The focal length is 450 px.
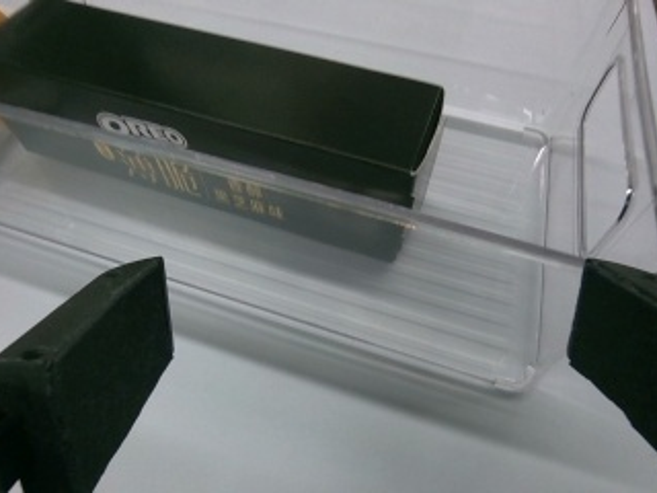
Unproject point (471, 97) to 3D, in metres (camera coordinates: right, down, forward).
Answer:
(0.084, -0.088, 0.262)

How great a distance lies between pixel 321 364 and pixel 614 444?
0.103 m

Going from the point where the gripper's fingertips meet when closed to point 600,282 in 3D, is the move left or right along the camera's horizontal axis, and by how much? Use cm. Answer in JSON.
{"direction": "right", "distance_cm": 4.2}

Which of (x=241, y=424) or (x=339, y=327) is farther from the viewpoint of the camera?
(x=339, y=327)

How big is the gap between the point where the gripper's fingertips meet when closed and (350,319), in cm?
6.6

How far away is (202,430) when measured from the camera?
5.84 inches

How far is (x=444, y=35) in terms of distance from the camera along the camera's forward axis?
0.301 metres

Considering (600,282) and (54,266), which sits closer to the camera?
(600,282)

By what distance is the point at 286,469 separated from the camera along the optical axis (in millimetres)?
142

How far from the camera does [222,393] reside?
156 mm

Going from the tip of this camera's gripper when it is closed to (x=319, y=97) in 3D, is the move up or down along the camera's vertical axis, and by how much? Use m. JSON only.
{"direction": "up", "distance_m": 0.060}

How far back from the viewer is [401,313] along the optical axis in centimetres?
17.6

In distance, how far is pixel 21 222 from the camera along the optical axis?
0.198 m

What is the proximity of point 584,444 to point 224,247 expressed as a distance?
153 mm

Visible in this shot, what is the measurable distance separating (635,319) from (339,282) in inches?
4.65

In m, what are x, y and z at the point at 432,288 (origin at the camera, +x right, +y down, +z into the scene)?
(0.043, 0.017, 0.183)

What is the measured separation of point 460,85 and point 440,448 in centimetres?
20.9

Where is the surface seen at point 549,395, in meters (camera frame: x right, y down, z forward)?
(0.079, 0.053, 0.158)

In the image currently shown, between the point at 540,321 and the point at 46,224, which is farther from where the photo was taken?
the point at 46,224

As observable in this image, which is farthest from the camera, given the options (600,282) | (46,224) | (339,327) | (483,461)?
(46,224)

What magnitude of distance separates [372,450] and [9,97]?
200 mm

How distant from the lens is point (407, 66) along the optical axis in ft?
0.913

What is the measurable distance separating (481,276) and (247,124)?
11.2 centimetres

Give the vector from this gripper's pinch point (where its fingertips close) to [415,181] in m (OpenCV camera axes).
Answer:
(0.019, -0.027, 0.033)

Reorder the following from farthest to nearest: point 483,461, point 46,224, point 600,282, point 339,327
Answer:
point 46,224, point 339,327, point 483,461, point 600,282

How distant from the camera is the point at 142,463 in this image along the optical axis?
142mm

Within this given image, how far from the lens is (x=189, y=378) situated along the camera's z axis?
159 millimetres
